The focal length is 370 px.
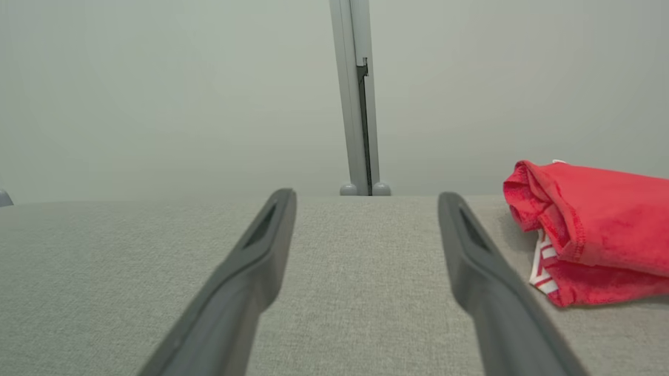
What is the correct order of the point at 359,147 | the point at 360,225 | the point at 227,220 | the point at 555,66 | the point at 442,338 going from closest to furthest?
the point at 442,338 < the point at 360,225 < the point at 227,220 < the point at 555,66 < the point at 359,147

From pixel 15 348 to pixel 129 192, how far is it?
2.323ft

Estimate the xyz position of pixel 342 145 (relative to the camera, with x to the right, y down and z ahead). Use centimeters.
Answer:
(1.6, -9.3, 76.6)

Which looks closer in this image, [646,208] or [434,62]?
[646,208]

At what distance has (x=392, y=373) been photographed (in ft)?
0.771

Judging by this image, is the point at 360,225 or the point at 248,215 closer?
the point at 360,225

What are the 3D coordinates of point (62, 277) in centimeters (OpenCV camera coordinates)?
(-27.3, 9.0, 38.3)

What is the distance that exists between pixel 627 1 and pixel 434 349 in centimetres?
65.8

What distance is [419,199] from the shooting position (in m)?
0.472

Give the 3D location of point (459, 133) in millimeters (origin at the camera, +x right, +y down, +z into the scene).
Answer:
(249, -111, 697)

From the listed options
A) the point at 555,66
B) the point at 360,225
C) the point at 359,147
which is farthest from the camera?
the point at 359,147

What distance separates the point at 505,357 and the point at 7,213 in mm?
773

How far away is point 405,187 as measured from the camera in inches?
30.68

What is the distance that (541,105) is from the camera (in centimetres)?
63.7

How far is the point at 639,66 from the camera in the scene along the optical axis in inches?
22.38

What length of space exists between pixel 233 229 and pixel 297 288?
0.150 meters

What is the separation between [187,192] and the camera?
90.5 cm

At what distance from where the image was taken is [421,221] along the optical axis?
0.405 meters

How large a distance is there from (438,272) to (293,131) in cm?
53.2

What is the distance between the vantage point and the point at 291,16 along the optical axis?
67.3cm

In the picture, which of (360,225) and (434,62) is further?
(434,62)

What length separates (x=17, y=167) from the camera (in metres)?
1.011

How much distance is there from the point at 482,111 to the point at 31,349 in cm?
69.6
